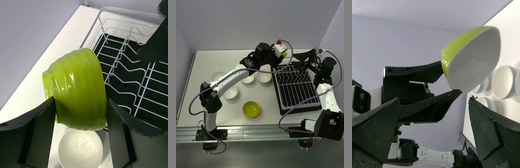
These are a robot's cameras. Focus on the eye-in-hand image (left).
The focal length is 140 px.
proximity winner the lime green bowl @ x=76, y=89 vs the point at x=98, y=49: The lime green bowl @ x=76, y=89
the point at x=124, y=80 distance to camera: 0.391 meters
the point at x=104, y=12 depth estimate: 0.580 meters
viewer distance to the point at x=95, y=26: 0.559 meters
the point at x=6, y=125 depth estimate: 0.074 meters
